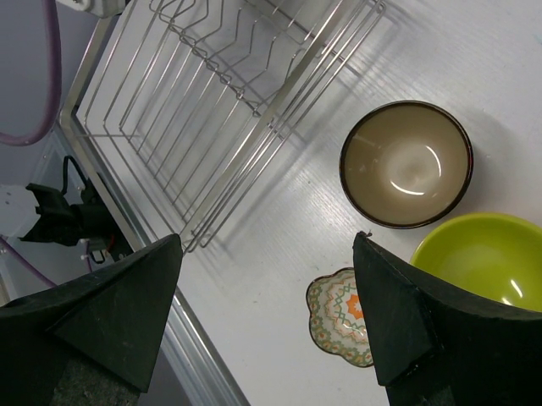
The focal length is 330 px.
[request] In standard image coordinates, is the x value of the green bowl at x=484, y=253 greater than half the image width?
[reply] yes
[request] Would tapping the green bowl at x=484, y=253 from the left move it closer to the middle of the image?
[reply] no
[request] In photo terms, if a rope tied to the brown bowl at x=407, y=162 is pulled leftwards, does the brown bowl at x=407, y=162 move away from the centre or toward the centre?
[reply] toward the centre
